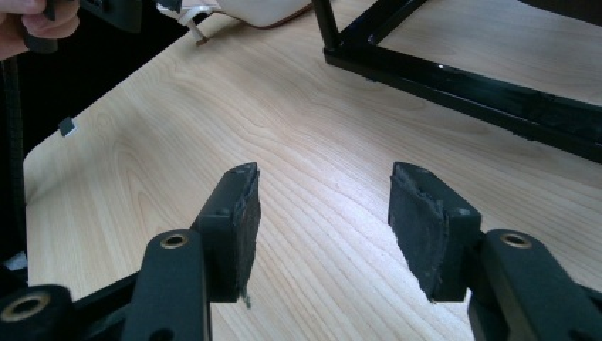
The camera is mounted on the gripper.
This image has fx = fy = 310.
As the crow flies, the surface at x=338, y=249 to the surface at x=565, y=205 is 13 centimeters.
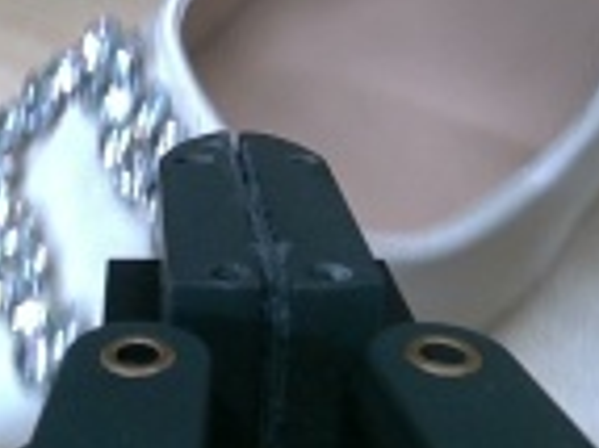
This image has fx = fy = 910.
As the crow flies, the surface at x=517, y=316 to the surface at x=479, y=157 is 3 centimeters.
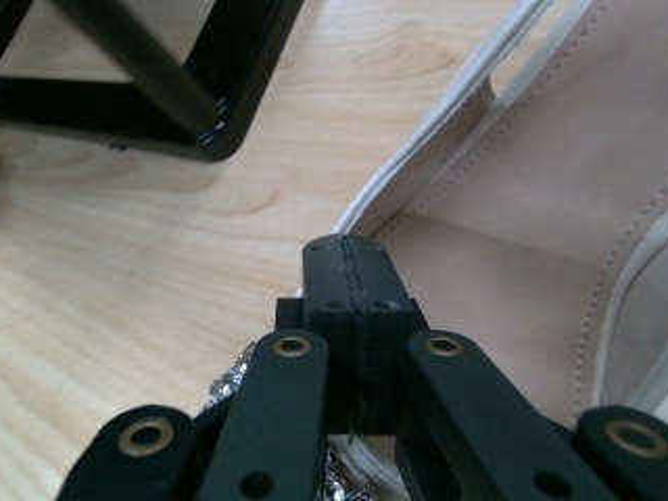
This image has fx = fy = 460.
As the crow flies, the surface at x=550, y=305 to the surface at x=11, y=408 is 21 centimeters.
